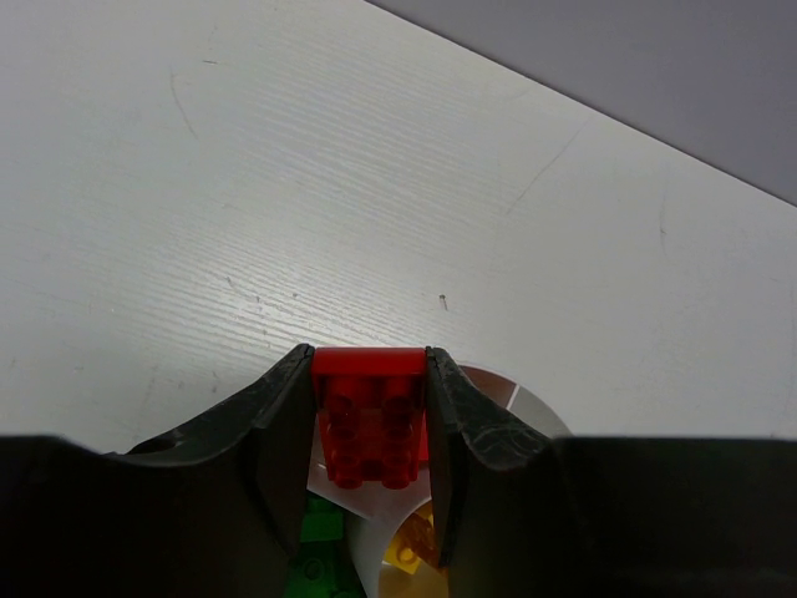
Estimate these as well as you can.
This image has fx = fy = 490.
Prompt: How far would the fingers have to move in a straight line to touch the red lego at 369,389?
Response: The straight-line distance between the gripper tips and the red lego at 369,389 is 15 millimeters.

